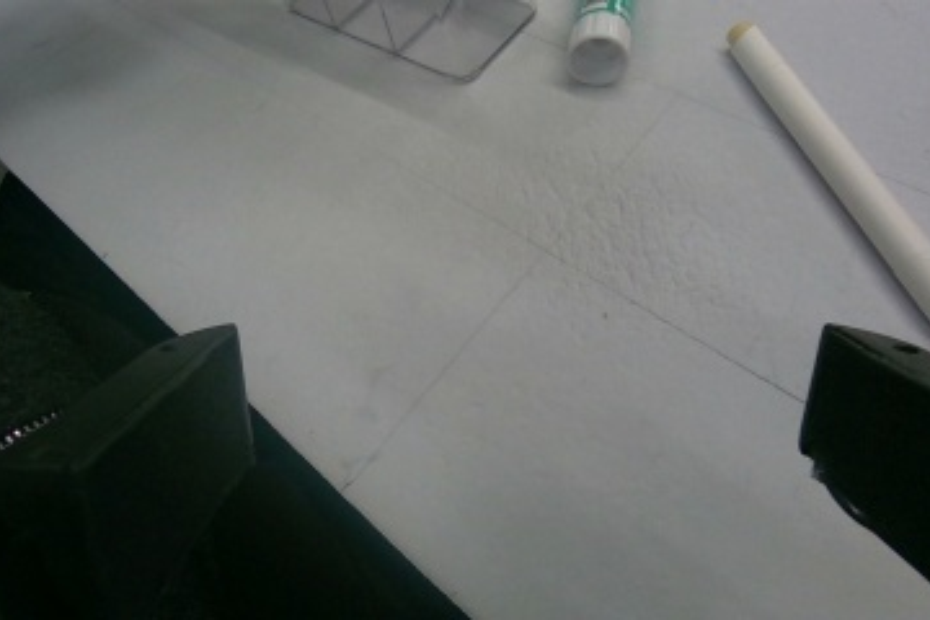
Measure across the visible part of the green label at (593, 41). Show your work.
Physical size ≈ 2.3 cm
Edges: (569, 39), (628, 45)
Size in pixels = √((628 − 569)² + (45 − 39)²) = 59 px
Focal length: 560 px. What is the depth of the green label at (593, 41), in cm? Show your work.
Distance = focal length × physical size ÷ size in pixels = 560 × 2.3 ÷ 59 = 21.8 cm
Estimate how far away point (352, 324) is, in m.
0.207
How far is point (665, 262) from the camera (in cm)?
19.7
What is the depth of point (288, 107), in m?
0.265
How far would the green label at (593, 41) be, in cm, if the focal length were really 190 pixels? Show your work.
Distance = focal length × physical size ÷ size in pixels = 190 × 2.3 ÷ 59 = 7.4 cm
